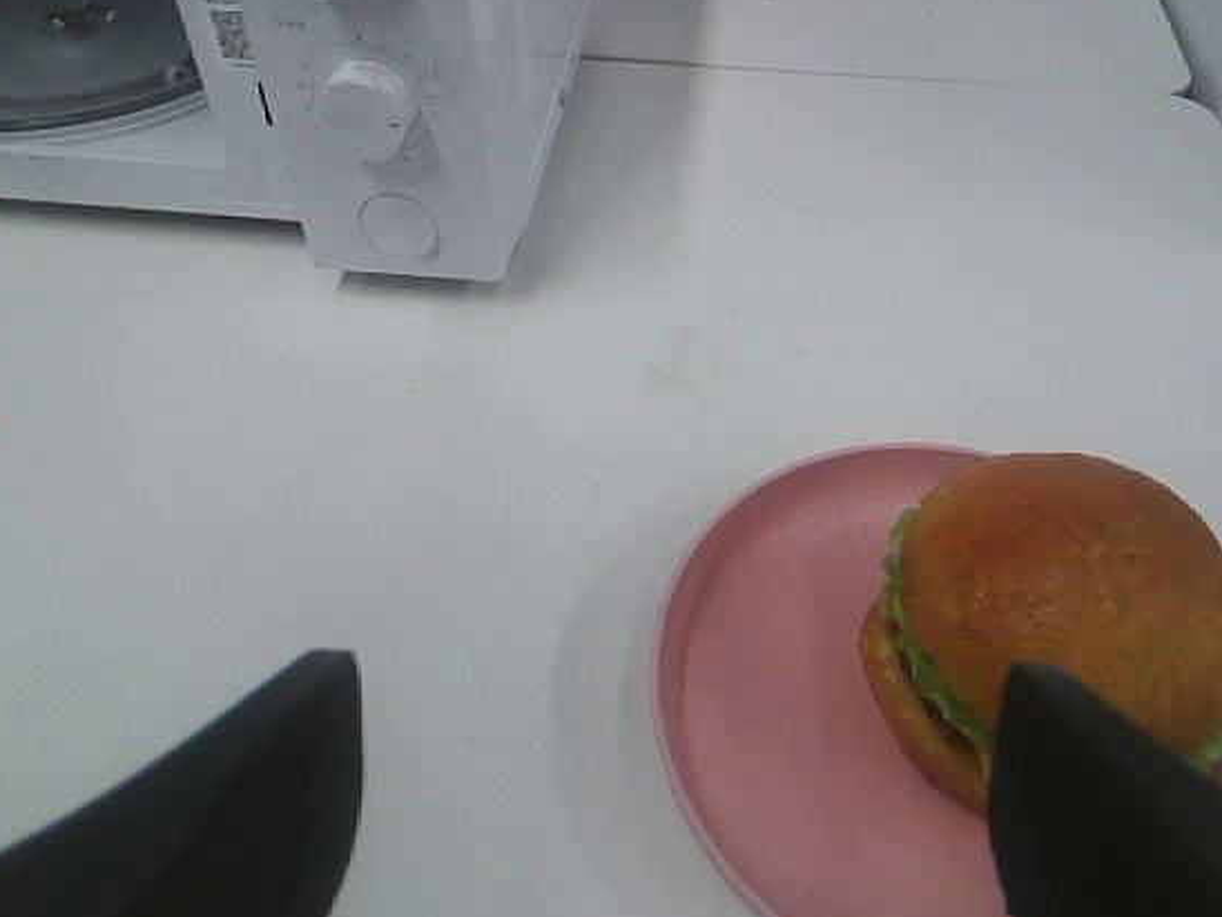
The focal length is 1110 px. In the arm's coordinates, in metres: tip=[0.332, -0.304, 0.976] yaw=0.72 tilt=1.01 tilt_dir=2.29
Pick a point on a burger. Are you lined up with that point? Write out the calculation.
Burger: pixel (1055, 585)
Going straight down, the gripper lands: below the image
Gap right in the image ≈ 0.104 m
Gap up in the image ≈ 0.103 m
Image right, in the arm's axes = (cos(yaw), sin(yaw)) = (cos(0.72), sin(0.72)) = (0.752, 0.659)
Image up, in the arm's axes = (-sin(yaw), cos(yaw)) = (-0.659, 0.752)
Move = gap right · image right + gap up · image up = 0.104 · (0.752, 0.659) + 0.103 · (-0.659, 0.752) = (0.010, 0.146) m
Target = tip + move = (0.332, -0.304) + (0.010, 0.146) = (0.342, -0.158) m
Distance to move = √(0.010² + 0.146²) = 0.146 m
Lined up (within 0.02 m)? 0.146 ≥ 0.02, so no
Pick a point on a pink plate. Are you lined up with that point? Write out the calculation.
Pink plate: pixel (770, 688)
Going straight down, the gripper lands: below the image
Gap right in the image ≈ 0.036 m
Gap up in the image ≈ 0.118 m
Image right, in the arm's axes = (cos(yaw), sin(yaw)) = (cos(0.72), sin(0.72)) = (0.752, 0.659)
Image up, in the arm's axes = (-sin(yaw), cos(yaw)) = (-0.659, 0.752)
Move = gap right · image right + gap up · image up = 0.036 · (0.752, 0.659) + 0.118 · (-0.659, 0.752) = (-0.051, 0.112) m
Target = tip + move = (0.332, -0.304) + (-0.051, 0.112) = (0.281, -0.192) m
Distance to move = √((-0.051)² + 0.112²) = 0.123 m
Lined up (within 0.02 m)? 0.123 ≥ 0.02, so no
